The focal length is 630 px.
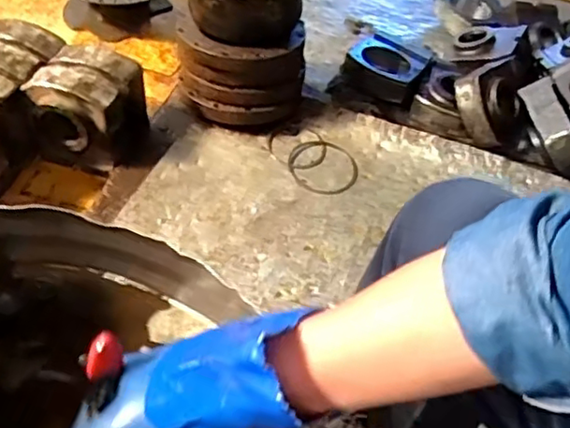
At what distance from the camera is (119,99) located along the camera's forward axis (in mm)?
1122

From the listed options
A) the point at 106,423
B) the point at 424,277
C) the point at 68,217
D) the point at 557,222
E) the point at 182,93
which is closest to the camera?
the point at 557,222

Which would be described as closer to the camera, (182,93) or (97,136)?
(97,136)

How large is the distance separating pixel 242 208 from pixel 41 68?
0.426 metres

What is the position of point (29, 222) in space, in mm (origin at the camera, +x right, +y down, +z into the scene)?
(-237, 7, 607)

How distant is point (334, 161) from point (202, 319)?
66.2 centimetres

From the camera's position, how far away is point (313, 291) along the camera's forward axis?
104.9 centimetres

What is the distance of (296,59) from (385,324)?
3.034ft

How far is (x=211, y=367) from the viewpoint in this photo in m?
0.417

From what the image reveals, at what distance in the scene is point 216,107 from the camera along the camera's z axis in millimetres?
1216

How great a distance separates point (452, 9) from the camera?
1.566 m

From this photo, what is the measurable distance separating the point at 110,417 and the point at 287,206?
72.3 centimetres

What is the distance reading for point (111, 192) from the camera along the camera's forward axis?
3.627ft

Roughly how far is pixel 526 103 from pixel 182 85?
703 millimetres

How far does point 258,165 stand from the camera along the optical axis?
120.0 centimetres

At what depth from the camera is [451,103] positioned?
1.315 m

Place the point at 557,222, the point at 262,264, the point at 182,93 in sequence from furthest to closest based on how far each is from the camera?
the point at 182,93 → the point at 262,264 → the point at 557,222

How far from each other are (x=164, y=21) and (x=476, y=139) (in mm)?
793

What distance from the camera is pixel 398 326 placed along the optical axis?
38.3cm

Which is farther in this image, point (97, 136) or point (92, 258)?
point (97, 136)

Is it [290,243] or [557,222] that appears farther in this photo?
[290,243]

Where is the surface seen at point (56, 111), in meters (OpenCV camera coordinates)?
(-0.384, -0.174, 1.085)

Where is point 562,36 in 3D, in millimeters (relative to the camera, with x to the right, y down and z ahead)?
(659, -422, 1441)
